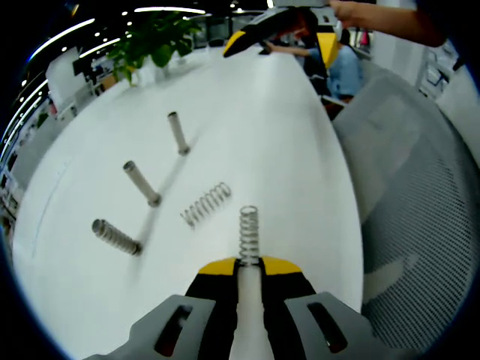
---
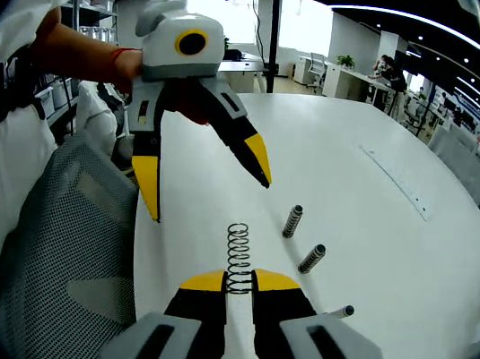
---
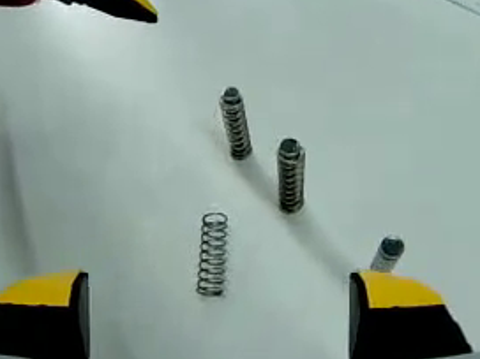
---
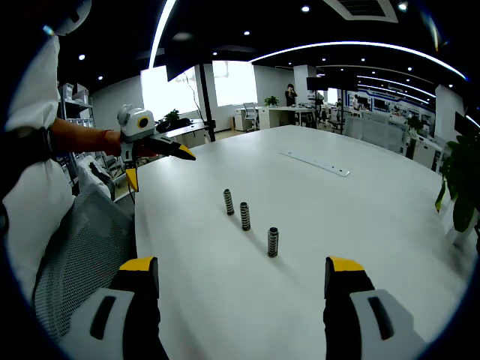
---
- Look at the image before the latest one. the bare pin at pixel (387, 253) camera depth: 154 millimetres.
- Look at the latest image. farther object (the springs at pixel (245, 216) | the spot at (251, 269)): The springs at pixel (245, 216).
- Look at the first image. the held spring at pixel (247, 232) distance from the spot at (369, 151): 201 millimetres.
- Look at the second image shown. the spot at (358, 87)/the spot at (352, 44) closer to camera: The spot at (358, 87).
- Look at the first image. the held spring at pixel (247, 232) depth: 133 millimetres.
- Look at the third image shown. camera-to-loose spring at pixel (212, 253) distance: 225 millimetres.
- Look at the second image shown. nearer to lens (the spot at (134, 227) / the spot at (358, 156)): The spot at (134, 227).
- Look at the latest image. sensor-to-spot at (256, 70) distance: 4602 millimetres.
